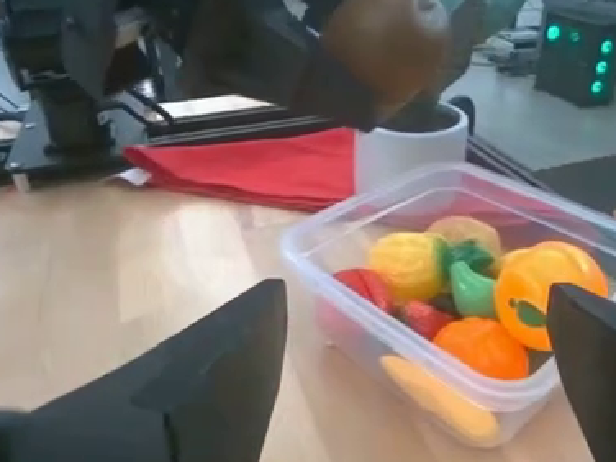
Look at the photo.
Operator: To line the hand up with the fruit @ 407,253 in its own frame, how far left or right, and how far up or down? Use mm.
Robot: 13 to the right, then 83 down
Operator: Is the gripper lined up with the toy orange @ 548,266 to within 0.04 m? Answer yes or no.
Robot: no
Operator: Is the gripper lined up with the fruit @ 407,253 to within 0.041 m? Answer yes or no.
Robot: no
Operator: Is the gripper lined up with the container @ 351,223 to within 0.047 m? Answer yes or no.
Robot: no
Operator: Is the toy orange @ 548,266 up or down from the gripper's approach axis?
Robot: down
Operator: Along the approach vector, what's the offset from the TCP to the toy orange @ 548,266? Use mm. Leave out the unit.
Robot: 146
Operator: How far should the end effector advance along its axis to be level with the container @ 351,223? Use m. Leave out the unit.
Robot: 0.223
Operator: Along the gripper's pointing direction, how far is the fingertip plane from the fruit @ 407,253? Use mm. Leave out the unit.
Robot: 213
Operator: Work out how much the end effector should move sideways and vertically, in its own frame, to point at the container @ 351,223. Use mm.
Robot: 23 to the left, then 67 down
